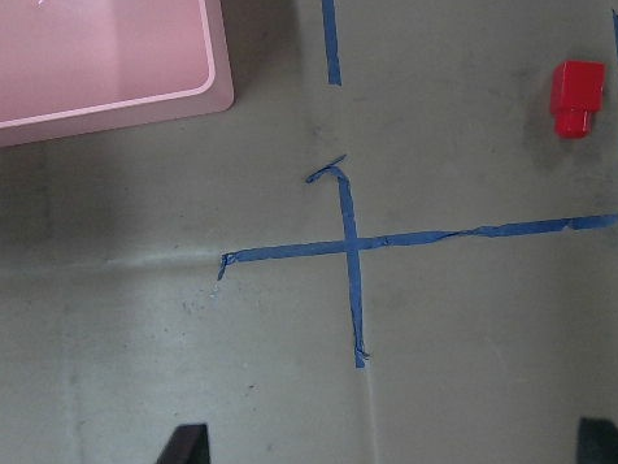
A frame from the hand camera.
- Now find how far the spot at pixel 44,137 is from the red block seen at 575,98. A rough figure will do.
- 42 centimeters.
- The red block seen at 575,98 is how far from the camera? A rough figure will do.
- 45 centimeters.
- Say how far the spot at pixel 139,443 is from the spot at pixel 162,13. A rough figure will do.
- 36 centimeters.
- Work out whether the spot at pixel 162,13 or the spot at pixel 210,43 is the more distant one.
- The spot at pixel 162,13.
